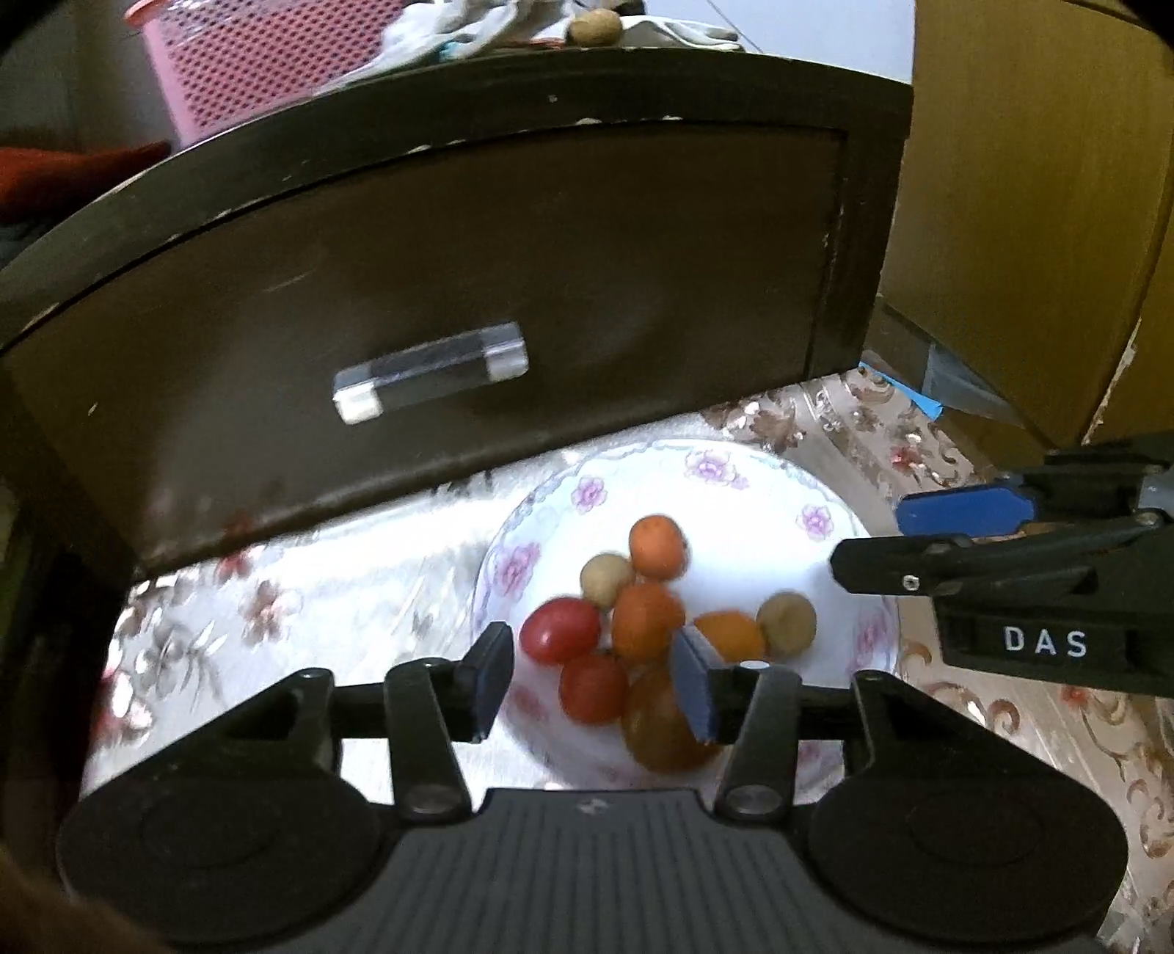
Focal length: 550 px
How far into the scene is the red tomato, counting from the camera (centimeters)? 20.1 centimeters
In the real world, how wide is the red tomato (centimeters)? 2.7 centimeters
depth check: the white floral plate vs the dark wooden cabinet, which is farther the white floral plate
